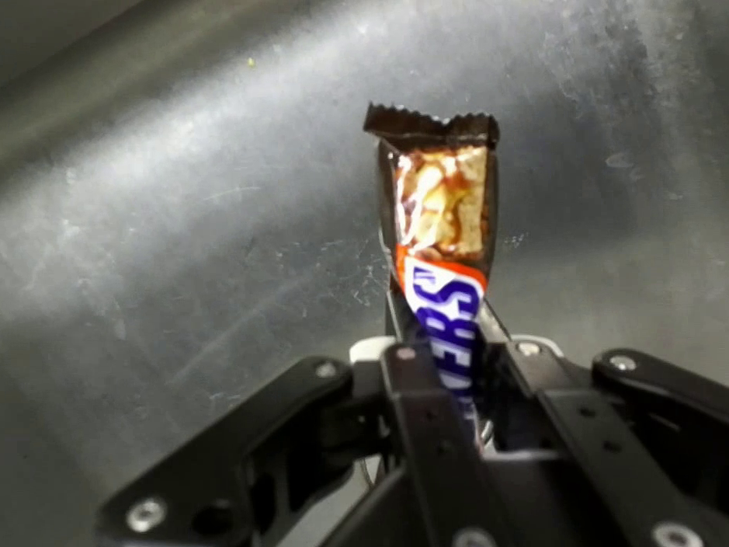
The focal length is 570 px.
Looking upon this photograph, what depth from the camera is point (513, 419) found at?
0.404 ft

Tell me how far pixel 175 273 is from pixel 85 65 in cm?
10.7

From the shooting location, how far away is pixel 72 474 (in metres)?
0.293

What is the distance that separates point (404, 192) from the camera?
5.63 inches

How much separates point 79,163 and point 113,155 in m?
0.017

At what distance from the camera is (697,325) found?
0.299m

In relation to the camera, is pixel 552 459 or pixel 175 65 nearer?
pixel 552 459

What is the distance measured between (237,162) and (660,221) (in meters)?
0.209

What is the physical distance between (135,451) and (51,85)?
7.80 inches

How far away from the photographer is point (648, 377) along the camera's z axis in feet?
0.388

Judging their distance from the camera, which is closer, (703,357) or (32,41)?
(32,41)

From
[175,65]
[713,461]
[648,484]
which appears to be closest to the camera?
[648,484]

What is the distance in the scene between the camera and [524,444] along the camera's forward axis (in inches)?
4.63

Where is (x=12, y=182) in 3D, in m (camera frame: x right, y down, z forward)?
(-0.172, -0.045, 0.267)

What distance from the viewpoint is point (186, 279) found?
0.290 meters

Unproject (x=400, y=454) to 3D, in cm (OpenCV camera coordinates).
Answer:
(0.6, 2.9, 9.1)

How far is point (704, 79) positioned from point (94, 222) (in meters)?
0.291

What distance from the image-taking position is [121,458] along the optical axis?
0.314 meters

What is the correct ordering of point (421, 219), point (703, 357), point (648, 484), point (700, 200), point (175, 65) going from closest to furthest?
point (648, 484) → point (421, 219) → point (175, 65) → point (700, 200) → point (703, 357)

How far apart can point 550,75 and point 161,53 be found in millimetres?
179

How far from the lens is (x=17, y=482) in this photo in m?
0.258

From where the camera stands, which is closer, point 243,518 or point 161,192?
point 243,518

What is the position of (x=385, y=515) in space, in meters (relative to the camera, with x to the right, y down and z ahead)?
(0.003, 0.035, 0.082)
